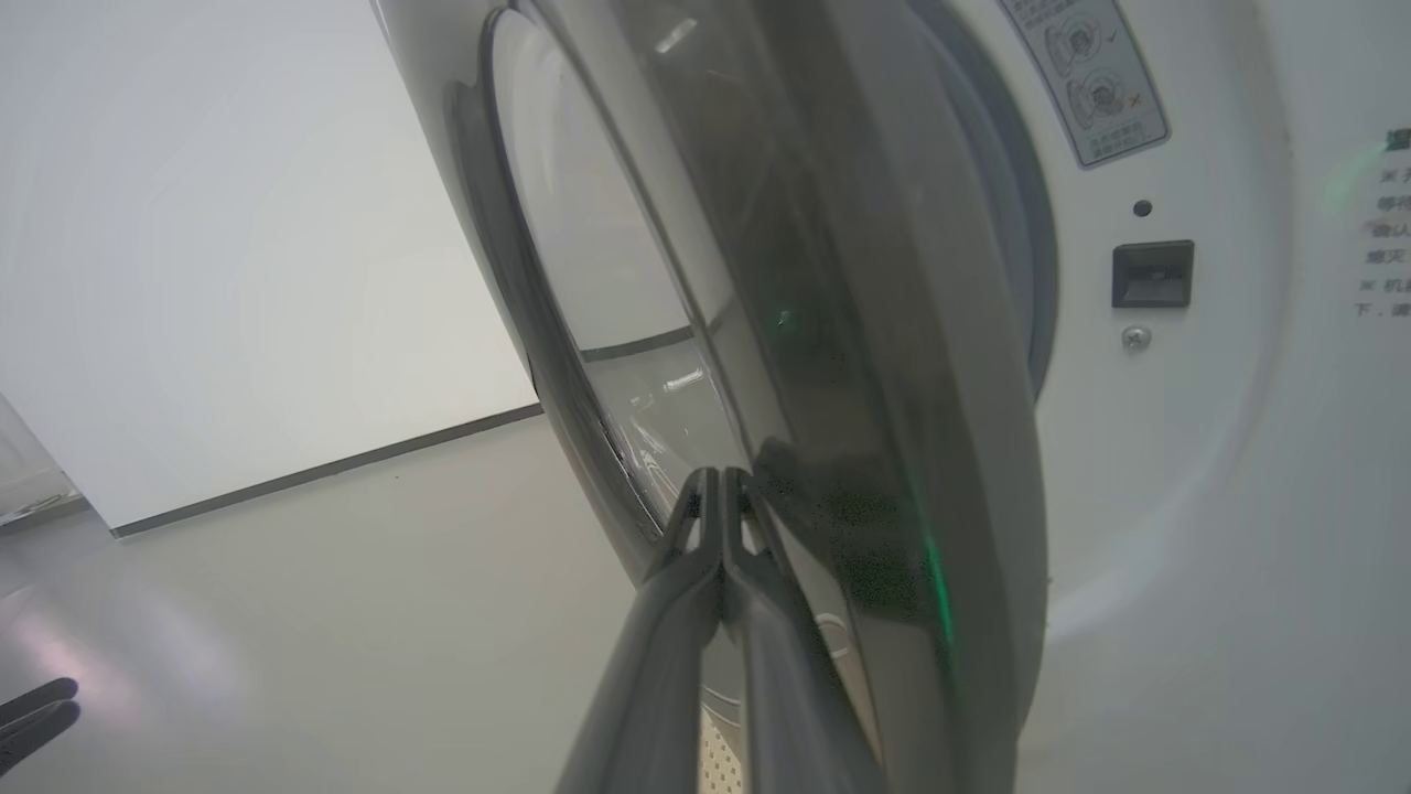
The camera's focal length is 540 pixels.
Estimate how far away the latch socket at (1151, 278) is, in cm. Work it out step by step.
Actual size ≈ 2.2 cm
Endpoints: (1151, 308), (1153, 242)
Apparent size = √((1153 − 1151)² + (308 − 242)²) = 66 px
Depth = focal length × actual size ÷ apparent size = 540 × 2.2 ÷ 66 = 18.0 cm
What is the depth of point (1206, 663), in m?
0.210
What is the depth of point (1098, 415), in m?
0.215
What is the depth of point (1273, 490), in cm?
17.0
